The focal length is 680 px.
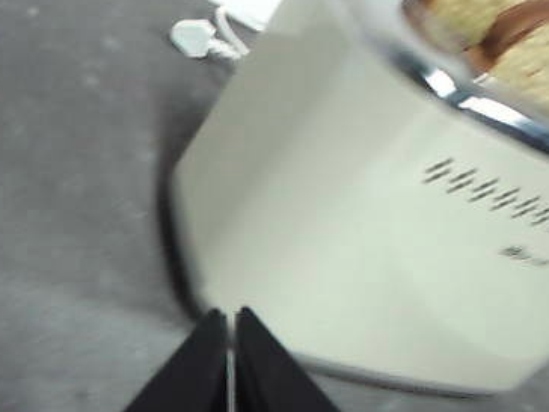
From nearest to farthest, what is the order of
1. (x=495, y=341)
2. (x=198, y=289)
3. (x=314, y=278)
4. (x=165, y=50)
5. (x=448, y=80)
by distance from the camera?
(x=448, y=80), (x=314, y=278), (x=198, y=289), (x=495, y=341), (x=165, y=50)

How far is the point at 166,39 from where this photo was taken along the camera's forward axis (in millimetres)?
621

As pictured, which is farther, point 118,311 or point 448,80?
point 118,311

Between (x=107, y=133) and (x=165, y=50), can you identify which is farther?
(x=165, y=50)

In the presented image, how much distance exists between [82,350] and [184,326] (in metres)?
0.06

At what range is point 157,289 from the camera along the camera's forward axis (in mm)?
372

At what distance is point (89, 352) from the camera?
31.7cm

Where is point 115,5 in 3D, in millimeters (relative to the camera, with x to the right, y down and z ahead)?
(-147, -186, 618)

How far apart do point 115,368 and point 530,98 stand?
9.16 inches

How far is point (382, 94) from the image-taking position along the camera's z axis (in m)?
0.28

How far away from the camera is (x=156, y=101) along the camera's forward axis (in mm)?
525

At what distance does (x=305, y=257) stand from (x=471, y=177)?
82 mm

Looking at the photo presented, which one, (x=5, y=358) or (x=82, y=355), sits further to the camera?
(x=82, y=355)

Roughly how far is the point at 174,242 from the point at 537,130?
8.37 inches

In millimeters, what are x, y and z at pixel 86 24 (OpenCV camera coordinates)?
(-157, -152, 559)

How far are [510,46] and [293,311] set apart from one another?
16.3 centimetres

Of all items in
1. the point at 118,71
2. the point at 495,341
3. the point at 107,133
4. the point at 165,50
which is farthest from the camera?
the point at 165,50

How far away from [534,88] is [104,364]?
0.799 ft

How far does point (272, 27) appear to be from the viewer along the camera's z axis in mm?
356

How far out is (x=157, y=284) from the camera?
37.5 cm

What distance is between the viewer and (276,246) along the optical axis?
0.33 metres

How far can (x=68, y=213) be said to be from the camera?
37.7cm

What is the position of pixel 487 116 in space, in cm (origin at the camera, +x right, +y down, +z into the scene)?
(8.6, -3.6, 28.3)
